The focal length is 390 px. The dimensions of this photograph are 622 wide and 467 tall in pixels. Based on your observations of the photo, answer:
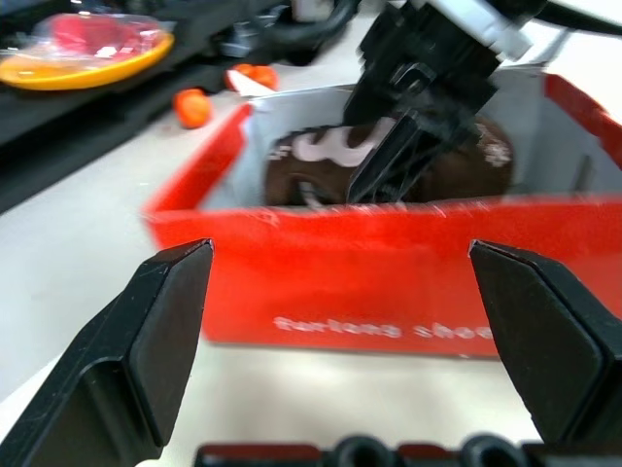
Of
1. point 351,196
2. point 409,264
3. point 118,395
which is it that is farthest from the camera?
point 351,196

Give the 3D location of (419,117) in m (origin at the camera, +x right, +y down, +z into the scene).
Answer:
(0.048, -0.052, 0.169)

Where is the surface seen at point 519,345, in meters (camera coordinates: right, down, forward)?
(0.044, 0.024, 0.080)

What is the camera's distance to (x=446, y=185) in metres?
0.22

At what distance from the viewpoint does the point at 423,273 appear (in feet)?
0.48

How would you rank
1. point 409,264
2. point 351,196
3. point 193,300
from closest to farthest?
point 193,300, point 409,264, point 351,196

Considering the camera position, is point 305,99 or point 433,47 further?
point 305,99

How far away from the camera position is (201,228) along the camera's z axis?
0.492 ft

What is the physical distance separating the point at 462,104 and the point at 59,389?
0.596ft

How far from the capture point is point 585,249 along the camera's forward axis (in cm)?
12.7

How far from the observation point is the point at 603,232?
0.12 m

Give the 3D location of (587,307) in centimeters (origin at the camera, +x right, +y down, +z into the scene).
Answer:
(4.9, 1.3, 6.7)

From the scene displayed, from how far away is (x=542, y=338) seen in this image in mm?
72

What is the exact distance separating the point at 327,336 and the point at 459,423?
6.6 cm

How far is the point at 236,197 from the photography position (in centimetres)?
23.3

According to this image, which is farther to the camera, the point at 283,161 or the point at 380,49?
the point at 283,161

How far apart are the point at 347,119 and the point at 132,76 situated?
28.3 cm

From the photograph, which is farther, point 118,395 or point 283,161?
point 283,161

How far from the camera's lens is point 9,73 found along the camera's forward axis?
0.38m

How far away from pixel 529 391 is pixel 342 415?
0.343ft

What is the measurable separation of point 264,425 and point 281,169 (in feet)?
0.48

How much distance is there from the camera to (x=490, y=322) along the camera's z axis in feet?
0.31
